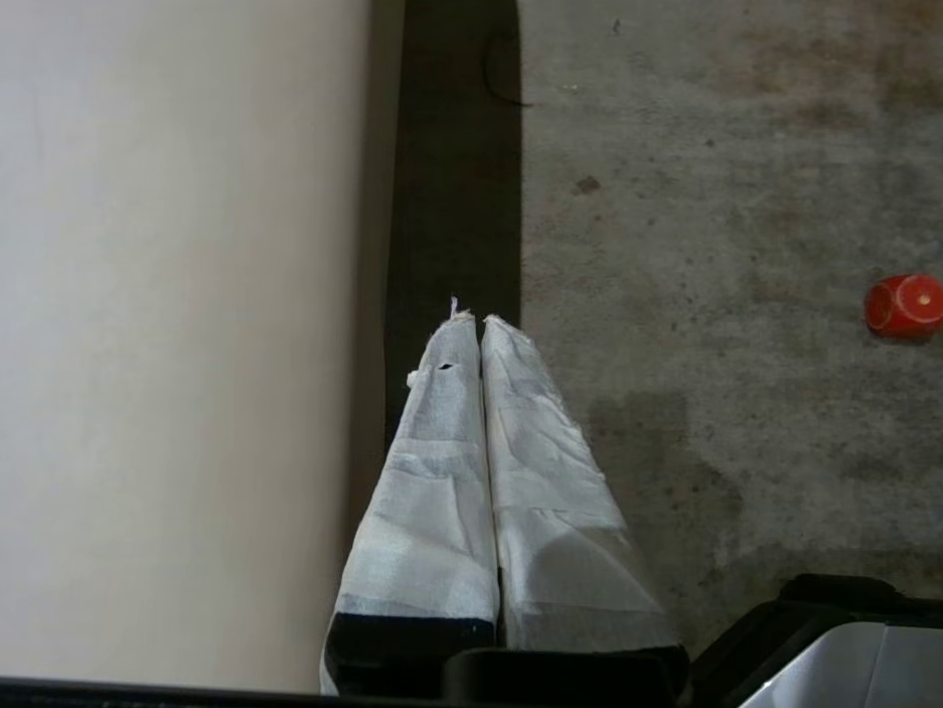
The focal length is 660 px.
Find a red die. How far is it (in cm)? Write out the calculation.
Pixel: (906, 306)
Edge pixels: (906, 275), (906, 338)
Size in pixels = 338 − 275 = 63 px
Actual size ≈ 6.1 cm
Depth = focal length × actual size / size in pixels = 660 × 6.1 / 63 = 63.9 cm
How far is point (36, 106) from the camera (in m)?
0.228
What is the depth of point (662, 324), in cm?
65.8
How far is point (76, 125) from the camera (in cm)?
22.7
